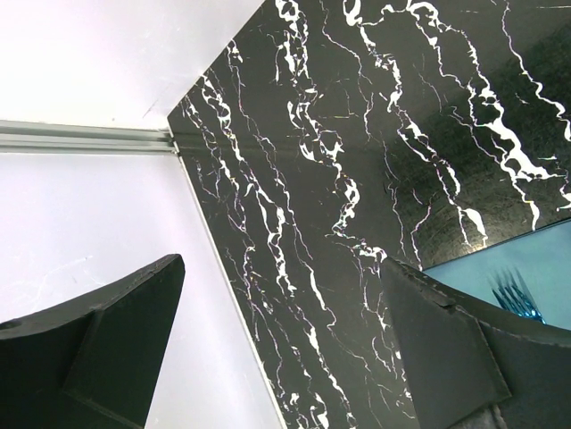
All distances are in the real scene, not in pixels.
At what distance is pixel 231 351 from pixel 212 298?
0.288 feet

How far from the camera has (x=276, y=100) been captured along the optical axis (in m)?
0.434

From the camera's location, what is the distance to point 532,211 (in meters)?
0.286

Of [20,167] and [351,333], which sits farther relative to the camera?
[20,167]

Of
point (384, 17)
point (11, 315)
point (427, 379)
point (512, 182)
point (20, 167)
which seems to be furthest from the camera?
point (20, 167)

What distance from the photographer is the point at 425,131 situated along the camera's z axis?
0.330 m

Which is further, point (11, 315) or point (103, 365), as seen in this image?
point (11, 315)

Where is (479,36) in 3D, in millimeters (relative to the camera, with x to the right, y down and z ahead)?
(164, -155, 293)

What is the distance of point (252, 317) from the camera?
50.8 centimetres

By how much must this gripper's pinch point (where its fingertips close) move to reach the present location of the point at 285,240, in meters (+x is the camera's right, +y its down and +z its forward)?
(0.001, 0.010, 0.302)

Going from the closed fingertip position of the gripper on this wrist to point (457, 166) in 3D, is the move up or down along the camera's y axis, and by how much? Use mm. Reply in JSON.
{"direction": "up", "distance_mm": 66}

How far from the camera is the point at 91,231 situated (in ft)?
1.558

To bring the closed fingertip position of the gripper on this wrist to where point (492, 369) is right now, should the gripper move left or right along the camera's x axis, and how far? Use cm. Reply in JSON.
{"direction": "right", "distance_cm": 4.4}

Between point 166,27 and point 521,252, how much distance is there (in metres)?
0.435

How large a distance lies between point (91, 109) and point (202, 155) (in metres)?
0.161

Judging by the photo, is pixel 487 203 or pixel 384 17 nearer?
pixel 487 203

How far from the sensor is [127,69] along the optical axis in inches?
17.21

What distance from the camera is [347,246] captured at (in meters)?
0.397

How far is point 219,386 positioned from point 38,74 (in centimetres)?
46.9

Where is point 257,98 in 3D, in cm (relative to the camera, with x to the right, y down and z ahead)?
(-3.8, -15.5, 45.2)

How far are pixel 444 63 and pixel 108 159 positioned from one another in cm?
47.7

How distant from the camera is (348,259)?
0.399 metres

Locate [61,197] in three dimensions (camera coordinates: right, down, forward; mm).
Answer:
(-303, -27, 463)

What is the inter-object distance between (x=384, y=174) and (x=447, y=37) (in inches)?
5.30

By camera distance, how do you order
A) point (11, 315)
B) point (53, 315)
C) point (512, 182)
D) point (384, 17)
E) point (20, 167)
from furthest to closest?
point (20, 167) > point (11, 315) > point (384, 17) > point (512, 182) > point (53, 315)

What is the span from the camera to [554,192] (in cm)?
27.5

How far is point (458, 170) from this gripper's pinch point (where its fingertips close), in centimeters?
23.9
